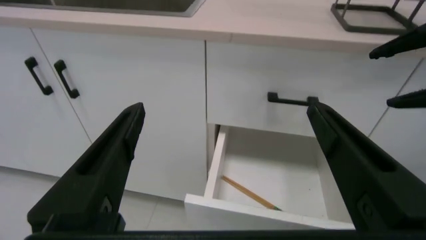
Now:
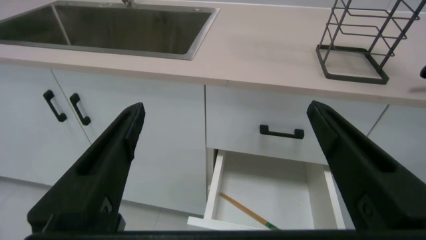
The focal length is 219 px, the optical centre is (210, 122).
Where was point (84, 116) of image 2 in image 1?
[71, 88]
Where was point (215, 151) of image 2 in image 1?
[217, 127]
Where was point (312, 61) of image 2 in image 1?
[328, 18]
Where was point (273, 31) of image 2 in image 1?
out of view
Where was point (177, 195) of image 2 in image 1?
[175, 181]
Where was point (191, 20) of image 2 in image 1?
out of view
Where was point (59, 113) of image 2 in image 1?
[44, 86]
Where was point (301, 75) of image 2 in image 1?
[317, 29]
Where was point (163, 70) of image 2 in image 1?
[158, 24]
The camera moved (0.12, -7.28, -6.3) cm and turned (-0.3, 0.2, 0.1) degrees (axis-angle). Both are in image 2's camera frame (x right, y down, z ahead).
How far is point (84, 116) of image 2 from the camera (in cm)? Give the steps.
In image 1: (71, 88)
Lens distortion: small
With the camera's turn undone = (71, 88) rotated by (0.3, -0.2, -0.1) degrees = (70, 87)
Parallax in y = 87 - 116 = -29 px
Pixels from centre = 87 - 122 = -35 px
Depth = (focal length · move down - pixels from centre · move ahead) / parallax = (219 · (-7.28) - (-35) · (-6.3)) / (-29) = (-1594.32 - 220.5) / (-29) = -1814.82 / (-29) = 62.6 cm
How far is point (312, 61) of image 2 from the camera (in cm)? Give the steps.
In image 1: (328, 18)
Lens distortion: small
With the camera's turn undone = (328, 18) rotated by (0.3, -0.2, -0.1) degrees = (327, 17)
Parallax in y = 17 - 61 = -44 px
Pixels from centre = 17 - 122 = -105 px
Depth = (focal length · move down - pixels from centre · move ahead) / parallax = (219 · (-7.28) - (-105) · (-6.3)) / (-44) = (-1594.32 - 661.5) / (-44) = -2255.82 / (-44) = 51.3 cm
